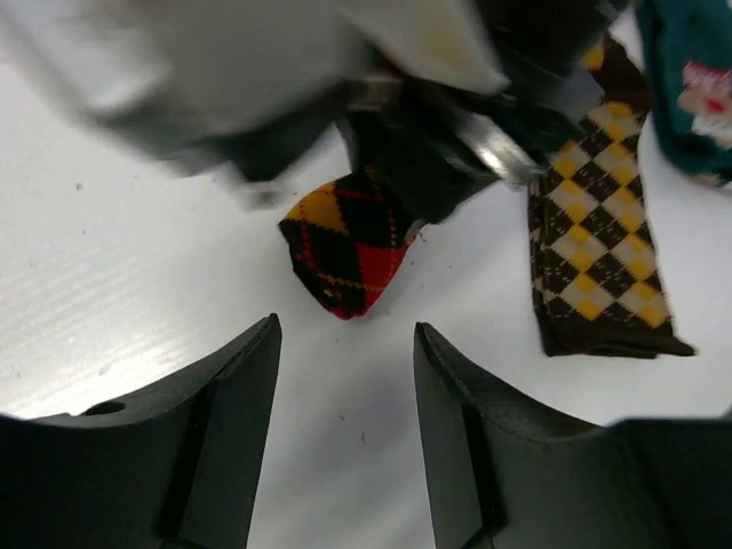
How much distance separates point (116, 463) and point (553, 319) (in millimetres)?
225

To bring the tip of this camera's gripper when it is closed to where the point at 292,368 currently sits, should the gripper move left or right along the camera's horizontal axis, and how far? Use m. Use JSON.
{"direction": "left", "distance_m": 0.028}

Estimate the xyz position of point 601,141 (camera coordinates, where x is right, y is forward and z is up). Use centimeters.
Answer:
(14.7, 27.6, 8.5)

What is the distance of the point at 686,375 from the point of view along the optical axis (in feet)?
0.853

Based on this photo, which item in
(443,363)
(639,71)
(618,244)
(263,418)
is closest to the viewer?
(443,363)

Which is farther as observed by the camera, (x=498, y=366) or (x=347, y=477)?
(x=498, y=366)

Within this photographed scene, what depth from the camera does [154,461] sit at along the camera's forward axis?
63 mm

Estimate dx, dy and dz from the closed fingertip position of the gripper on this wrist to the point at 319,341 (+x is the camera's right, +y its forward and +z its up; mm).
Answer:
(-16, 68, -13)

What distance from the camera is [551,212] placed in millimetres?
252

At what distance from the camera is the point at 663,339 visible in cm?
23.8

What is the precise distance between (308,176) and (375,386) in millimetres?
113

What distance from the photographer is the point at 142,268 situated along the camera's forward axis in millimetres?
207

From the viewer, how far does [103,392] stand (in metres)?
0.191

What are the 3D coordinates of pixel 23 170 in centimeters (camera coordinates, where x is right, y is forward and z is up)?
(-15.7, 20.4, 4.9)

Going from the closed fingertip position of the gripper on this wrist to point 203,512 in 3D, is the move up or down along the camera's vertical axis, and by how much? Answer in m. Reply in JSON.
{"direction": "down", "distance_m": 0.026}

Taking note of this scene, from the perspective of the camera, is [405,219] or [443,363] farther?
[405,219]

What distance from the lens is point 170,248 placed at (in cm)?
21.2

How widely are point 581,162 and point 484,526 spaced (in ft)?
0.830

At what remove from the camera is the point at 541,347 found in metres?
0.243

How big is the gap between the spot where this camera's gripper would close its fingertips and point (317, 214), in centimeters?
5.4

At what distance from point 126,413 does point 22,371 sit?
15.7cm

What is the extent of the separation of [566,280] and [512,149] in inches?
6.77

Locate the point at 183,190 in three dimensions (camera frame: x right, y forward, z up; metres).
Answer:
(-0.089, 0.220, 0.043)

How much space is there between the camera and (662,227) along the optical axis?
0.928ft

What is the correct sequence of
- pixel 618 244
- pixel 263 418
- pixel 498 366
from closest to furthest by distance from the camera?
pixel 263 418 < pixel 498 366 < pixel 618 244

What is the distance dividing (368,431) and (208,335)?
8.8 centimetres
